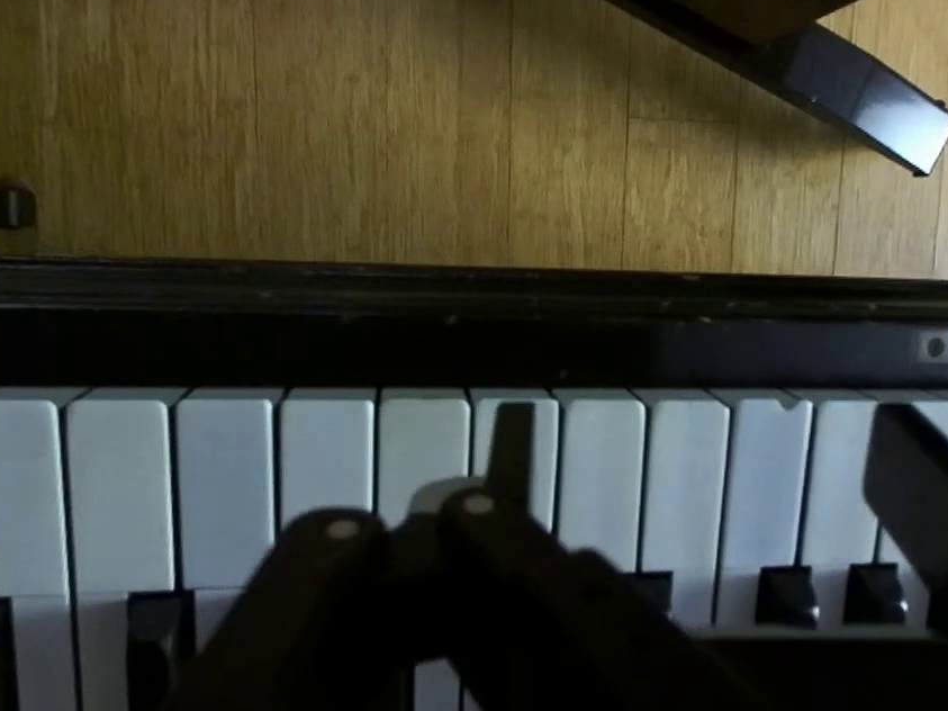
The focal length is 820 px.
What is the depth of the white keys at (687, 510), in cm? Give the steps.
Real size: about 2.1 cm
Endpoints: (645, 507), (721, 513)
Size in pixels = sqrt((721 - 645)^2 + (513 - 507)^2) = 76 px
Distance from the camera = focal length * real size / size in pixels = 820 * 2.1 / 76 = 22.7 cm
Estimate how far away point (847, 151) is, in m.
1.001
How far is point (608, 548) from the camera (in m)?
0.220
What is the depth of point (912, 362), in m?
0.246
